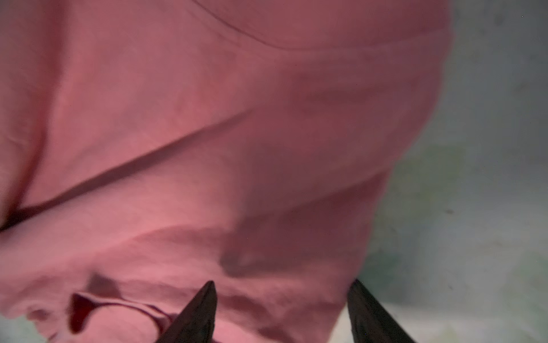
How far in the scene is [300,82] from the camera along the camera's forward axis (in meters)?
0.07

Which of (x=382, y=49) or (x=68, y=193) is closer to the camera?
(x=382, y=49)

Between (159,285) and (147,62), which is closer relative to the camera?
(147,62)

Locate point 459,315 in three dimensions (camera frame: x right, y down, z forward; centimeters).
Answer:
(8.1, 5.8, 8.5)

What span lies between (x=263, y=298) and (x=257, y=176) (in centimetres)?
6.5

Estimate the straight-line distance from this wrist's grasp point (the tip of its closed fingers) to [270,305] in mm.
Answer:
20

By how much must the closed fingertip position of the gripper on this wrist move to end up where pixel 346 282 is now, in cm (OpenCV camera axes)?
(3.5, -0.2, 0.0)

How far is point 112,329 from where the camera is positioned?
0.12 metres

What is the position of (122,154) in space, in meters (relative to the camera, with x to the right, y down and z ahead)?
(-0.076, -0.010, 0.094)

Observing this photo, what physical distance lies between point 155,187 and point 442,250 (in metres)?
0.13

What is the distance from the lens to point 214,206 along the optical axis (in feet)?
0.32

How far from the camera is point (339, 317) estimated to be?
10.1 centimetres

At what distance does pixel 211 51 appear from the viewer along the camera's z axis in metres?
0.07

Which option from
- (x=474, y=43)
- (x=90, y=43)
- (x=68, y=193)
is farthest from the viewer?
(x=68, y=193)

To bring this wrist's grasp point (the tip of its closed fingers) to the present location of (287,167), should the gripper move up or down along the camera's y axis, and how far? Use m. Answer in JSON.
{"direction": "up", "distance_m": 0.054}

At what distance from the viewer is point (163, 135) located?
88mm

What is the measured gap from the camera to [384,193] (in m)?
0.08

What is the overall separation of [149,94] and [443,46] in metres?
0.11

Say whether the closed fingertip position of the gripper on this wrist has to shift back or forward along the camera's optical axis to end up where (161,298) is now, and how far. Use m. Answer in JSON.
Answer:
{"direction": "forward", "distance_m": 0.023}

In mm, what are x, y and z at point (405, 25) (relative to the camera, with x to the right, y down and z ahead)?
(42, -47, 64)

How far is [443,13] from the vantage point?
63 millimetres

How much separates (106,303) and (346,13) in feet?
0.64

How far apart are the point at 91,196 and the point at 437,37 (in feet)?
0.56

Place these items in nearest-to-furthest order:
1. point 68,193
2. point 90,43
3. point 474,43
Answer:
point 474,43 → point 90,43 → point 68,193

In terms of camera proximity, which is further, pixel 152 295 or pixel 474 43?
pixel 152 295

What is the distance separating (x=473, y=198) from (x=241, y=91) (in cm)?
9.8

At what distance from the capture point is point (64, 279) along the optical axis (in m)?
0.12
